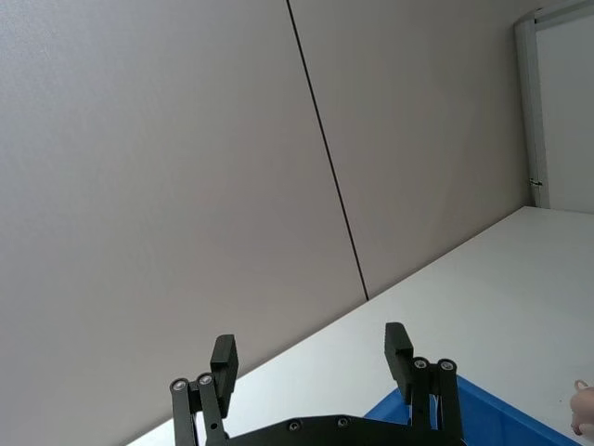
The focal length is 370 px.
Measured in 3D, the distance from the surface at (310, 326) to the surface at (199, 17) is 456 millimeters.
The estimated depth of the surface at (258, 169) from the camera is 498 millimeters.
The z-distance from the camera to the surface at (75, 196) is 403 millimeters.
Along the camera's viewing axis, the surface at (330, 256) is 574 millimeters out.
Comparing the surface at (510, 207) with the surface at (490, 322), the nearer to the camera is the surface at (490, 322).
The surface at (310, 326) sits 576 millimeters from the camera.
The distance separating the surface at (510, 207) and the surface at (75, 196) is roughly 776 millimeters.
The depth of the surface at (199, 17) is 436 millimeters.
